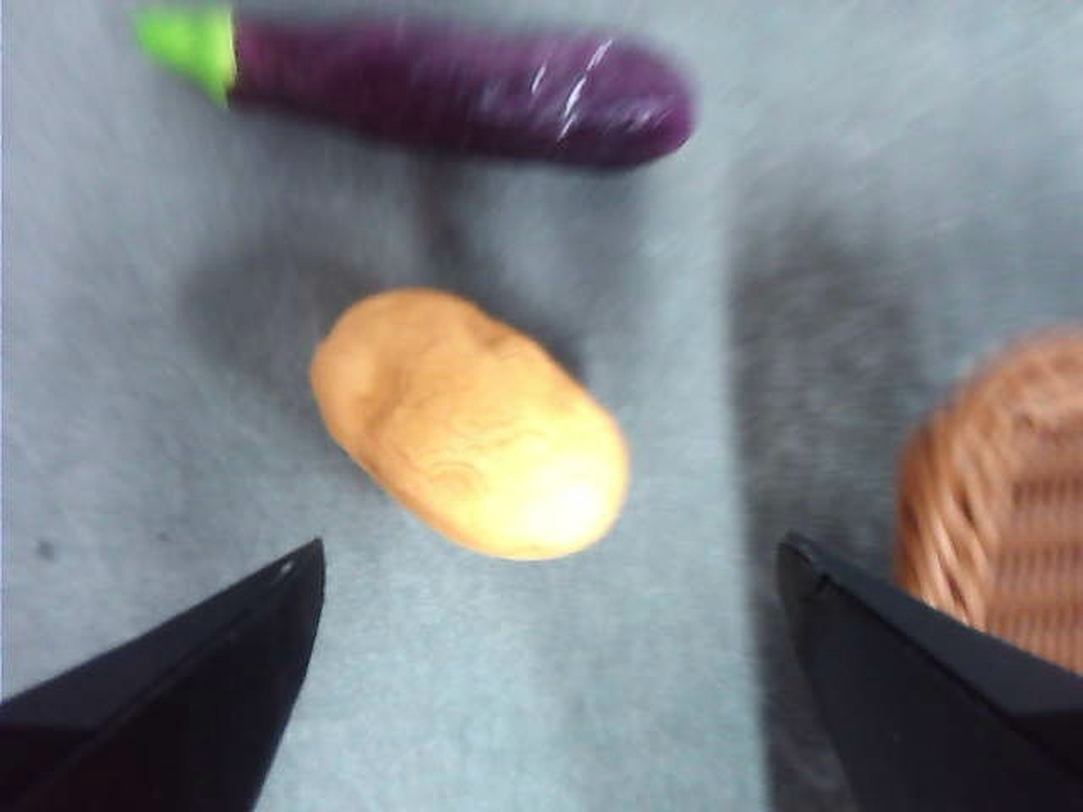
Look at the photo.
If the tan potato were picked up and set down at the brown wicker basket at (990, 482), it would have traveled across the image to the right.
Taking the brown wicker basket at (990, 482) as reference, the eggplant appears on the left side in the photo.
Sliding the eggplant over to the tan potato would move it in the image in this vertical direction: down.
